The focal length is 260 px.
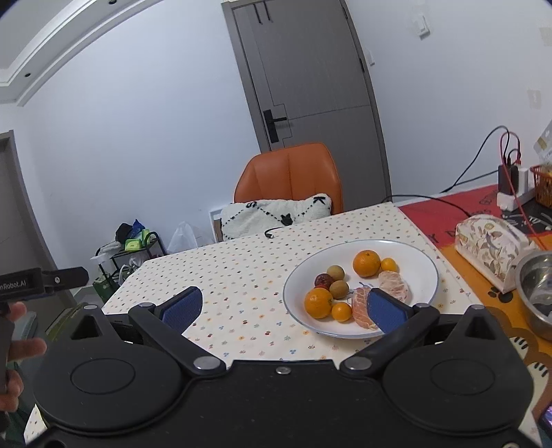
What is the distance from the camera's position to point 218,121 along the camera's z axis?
170.3cm

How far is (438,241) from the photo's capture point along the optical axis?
41.7 cm

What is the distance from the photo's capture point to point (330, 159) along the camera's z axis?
3.155 feet

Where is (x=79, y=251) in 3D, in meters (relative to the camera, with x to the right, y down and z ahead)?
(-2.130, 0.250, 2.063)

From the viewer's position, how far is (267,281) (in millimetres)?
452

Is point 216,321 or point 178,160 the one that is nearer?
point 216,321

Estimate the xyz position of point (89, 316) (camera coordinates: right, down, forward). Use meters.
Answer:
(-0.068, 0.032, 0.068)

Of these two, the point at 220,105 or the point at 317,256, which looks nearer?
the point at 317,256

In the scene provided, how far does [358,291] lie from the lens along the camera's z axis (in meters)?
0.317

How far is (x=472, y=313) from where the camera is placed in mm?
70

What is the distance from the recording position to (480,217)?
0.311 m

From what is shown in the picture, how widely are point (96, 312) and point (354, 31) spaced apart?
2.093 meters

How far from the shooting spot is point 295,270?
38.6 cm

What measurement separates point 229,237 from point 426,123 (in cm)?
110.2

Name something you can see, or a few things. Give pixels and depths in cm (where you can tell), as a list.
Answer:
- dark red fruit (322, 280): 36.7 cm
- patterned tissue box (489, 248): 27.2 cm
- charger (510, 182)
- dotted tablecloth (241, 275): 49.4 cm
- white plate (407, 251): 35.7 cm
- steel bowl (538, 289)

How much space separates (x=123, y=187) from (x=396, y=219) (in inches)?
82.35

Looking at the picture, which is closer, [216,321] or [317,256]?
[216,321]

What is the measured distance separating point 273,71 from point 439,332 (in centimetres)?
187.9
